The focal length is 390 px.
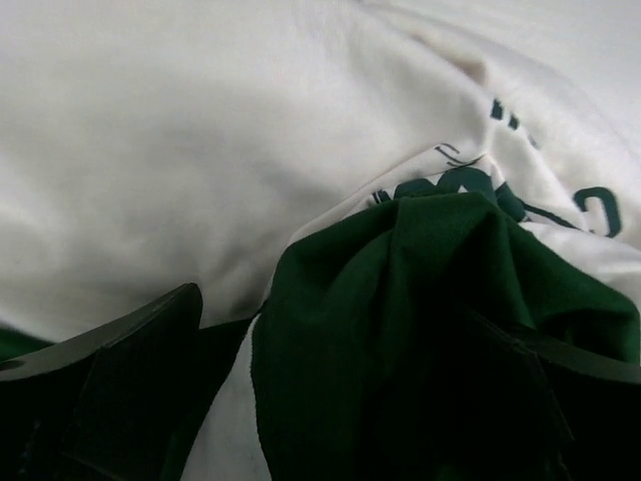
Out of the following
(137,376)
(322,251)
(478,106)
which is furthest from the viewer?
(478,106)

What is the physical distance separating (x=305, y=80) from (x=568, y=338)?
0.414ft

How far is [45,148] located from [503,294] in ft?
0.57

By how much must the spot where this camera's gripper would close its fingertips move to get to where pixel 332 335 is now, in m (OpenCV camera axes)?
(0.004, 0.004, -0.048)

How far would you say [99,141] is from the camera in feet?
0.50

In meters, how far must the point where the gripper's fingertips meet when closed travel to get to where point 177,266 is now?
0.06

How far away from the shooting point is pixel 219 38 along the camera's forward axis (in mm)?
147

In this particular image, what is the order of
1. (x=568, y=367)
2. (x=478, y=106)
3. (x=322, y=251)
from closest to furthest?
(x=568, y=367)
(x=322, y=251)
(x=478, y=106)

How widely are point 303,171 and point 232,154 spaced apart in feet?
0.10

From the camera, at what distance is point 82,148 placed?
15.2 centimetres

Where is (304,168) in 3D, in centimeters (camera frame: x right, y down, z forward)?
(-0.7, -3.0, 15.8)

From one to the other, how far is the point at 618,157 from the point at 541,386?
129 mm

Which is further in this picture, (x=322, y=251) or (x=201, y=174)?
(x=201, y=174)

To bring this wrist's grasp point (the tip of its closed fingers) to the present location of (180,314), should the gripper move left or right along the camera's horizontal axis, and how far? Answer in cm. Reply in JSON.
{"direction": "left", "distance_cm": 4.3}

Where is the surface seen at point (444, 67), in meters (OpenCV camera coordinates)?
(0.047, -0.068, 0.150)

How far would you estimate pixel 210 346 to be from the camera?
14.2 centimetres

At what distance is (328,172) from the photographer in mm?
158

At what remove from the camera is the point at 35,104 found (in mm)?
148

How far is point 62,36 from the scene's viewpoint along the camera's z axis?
14.4 centimetres

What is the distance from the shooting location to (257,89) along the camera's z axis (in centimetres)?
15.1

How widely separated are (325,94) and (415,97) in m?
0.04

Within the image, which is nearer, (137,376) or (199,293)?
(137,376)

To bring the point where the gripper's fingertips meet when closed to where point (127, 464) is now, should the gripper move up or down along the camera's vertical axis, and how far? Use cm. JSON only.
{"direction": "down", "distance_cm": 3.2}

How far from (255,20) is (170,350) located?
0.12m

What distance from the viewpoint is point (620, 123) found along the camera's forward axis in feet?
0.53

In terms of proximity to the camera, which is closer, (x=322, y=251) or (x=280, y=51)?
(x=322, y=251)

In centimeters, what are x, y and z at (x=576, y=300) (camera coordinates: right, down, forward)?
(7.2, 1.6, 10.9)
